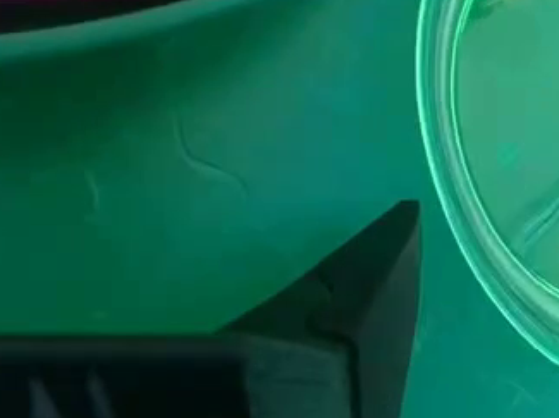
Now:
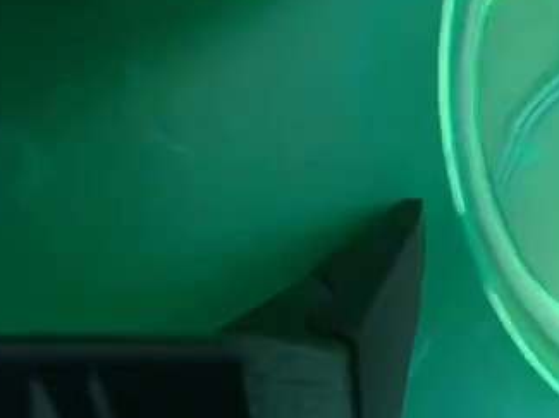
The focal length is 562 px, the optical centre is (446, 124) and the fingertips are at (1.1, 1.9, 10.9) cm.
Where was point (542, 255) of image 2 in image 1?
[532, 246]
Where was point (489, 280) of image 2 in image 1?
[482, 271]
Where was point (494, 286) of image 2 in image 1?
[488, 276]
